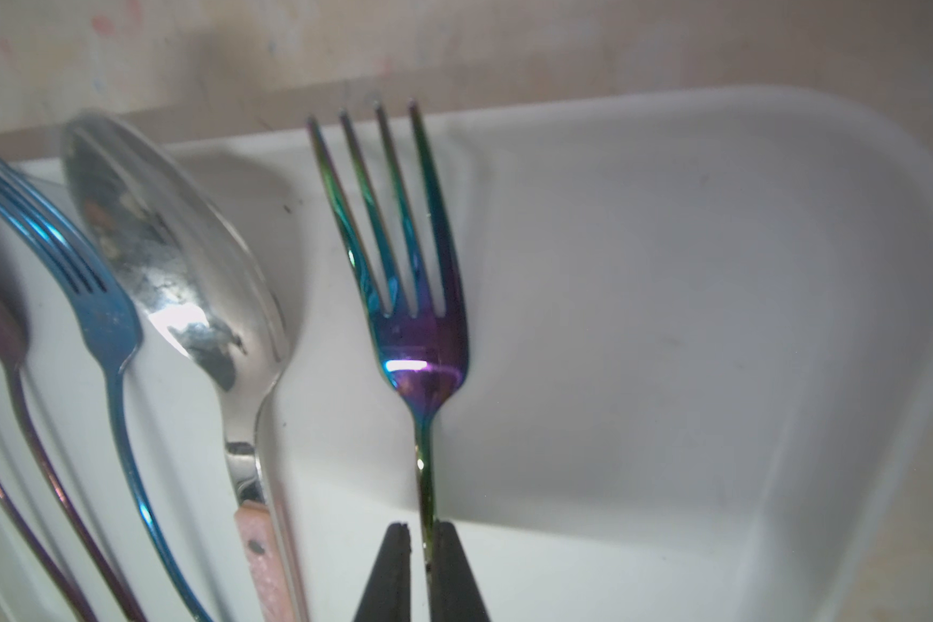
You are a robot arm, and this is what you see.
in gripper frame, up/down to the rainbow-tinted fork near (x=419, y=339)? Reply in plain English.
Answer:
48 millimetres up relative to the gripper axis.
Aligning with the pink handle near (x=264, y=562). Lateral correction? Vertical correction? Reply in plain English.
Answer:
Correction is 58 millimetres left and 32 millimetres down.
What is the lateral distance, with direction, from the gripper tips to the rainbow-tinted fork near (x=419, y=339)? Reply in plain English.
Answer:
Should be 7 millimetres left.
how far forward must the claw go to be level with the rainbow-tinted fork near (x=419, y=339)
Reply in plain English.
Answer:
Around 6 millimetres forward.
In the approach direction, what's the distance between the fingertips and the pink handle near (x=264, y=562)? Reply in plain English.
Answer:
Around 9 millimetres to go.
